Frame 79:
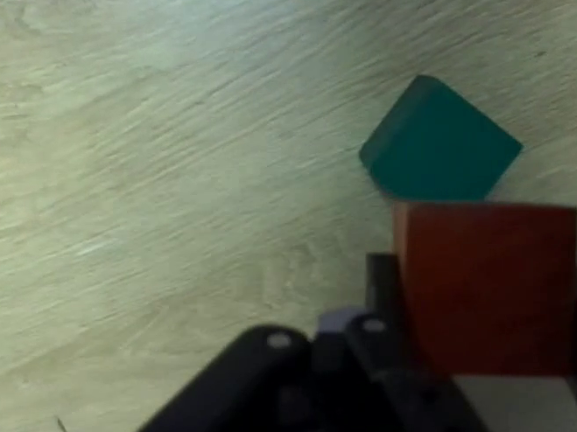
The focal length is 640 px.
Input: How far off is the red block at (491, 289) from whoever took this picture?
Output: The red block at (491, 289) appears at a camera distance of 14.2 centimeters.
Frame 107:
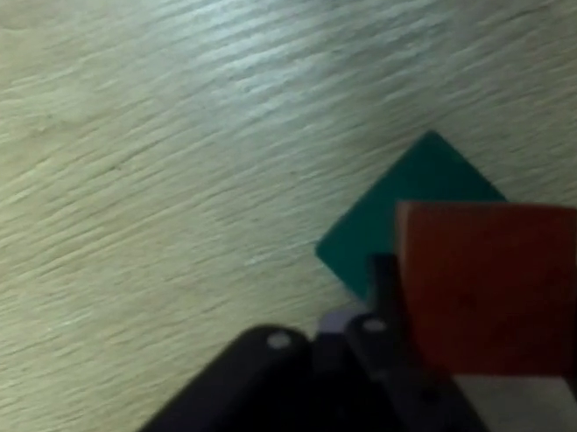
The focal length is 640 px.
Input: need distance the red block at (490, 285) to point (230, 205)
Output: The direct distance between the red block at (490, 285) and point (230, 205) works out to 11.2 centimeters.
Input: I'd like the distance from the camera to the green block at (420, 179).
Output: From the look of it, the green block at (420, 179) is 18.5 centimeters from the camera.
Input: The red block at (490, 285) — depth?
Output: The camera sees the red block at (490, 285) at a depth of 14.2 centimeters.
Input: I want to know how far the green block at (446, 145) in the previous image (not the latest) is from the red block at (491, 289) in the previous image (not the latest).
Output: The green block at (446, 145) in the previous image (not the latest) and the red block at (491, 289) in the previous image (not the latest) are 13.4 centimeters apart.
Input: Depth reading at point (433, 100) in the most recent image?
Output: The camera is separated from point (433, 100) in the most recent image by 22.4 centimeters.
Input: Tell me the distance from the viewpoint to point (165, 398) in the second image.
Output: Along the camera's viewing axis, point (165, 398) in the second image is 23.2 centimeters out.
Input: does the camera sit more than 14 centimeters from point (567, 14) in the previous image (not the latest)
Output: yes
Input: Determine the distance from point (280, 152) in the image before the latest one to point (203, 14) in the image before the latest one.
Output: The vector from point (280, 152) in the image before the latest one to point (203, 14) in the image before the latest one has a length of 7.3 centimeters.
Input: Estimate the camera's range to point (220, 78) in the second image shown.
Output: The depth of point (220, 78) in the second image shown is 23.0 centimeters.
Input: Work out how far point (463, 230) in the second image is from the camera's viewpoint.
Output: The distance from the camera to point (463, 230) in the second image comes out to 14.4 centimeters.
